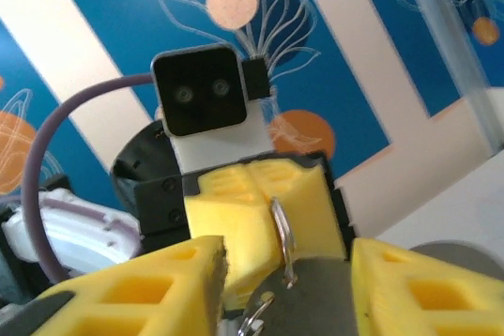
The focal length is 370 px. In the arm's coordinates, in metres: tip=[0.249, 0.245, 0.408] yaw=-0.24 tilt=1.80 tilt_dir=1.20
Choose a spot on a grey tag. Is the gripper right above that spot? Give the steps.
Grey tag: pixel (328, 302)
Where the gripper would land: (313, 292)
Gap right in the image ≈ 0.002 m
Gap up in the image ≈ -0.001 m
Image right, in the arm's axes = (cos(yaw), sin(yaw)) = (cos(-0.24), sin(-0.24)) = (0.971, -0.238)
Image up, in the arm's axes = (-sin(yaw), cos(yaw)) = (0.238, 0.971)
Move = gap right × image right + gap up × image up = 0.002 × (0.971, -0.238) + (-0.001) × (0.238, 0.971) = (0.002, -0.001) m
New position = tip + move = (0.249, 0.245) + (0.002, -0.001) = (0.251, 0.244) m
Distance to move = √(0.002² + (-0.001)²) = 0.002 m
Lined up (within 0.02 m)? 0.002 < 0.02, so yes
